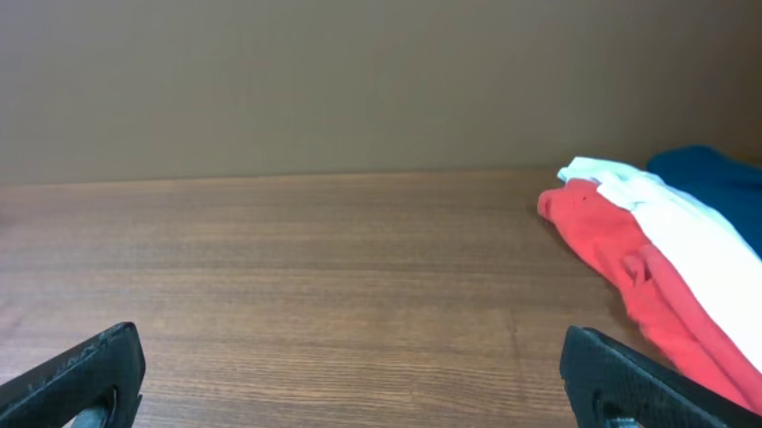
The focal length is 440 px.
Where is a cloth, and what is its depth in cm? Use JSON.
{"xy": [598, 228], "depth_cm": 41.5}
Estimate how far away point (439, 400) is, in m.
0.292
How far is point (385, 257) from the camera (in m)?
0.444
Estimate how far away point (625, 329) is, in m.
0.332
